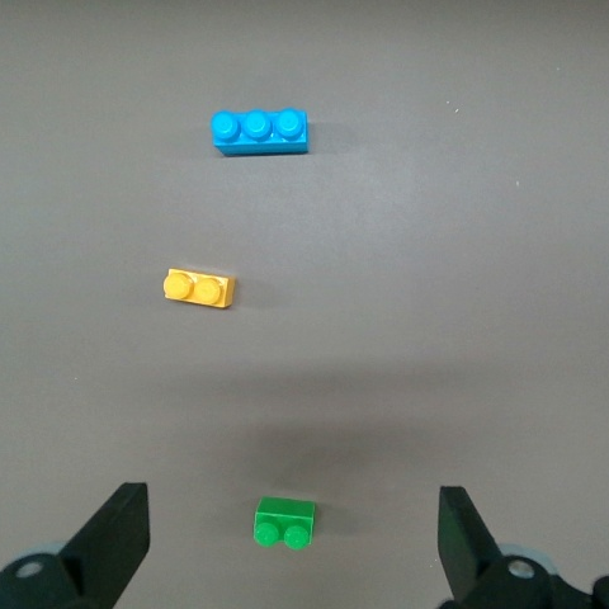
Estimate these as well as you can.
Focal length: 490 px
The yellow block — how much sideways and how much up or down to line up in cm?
13.0 cm to the left, then 5.7 cm up.
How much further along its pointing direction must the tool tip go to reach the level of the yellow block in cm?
33.8 cm.
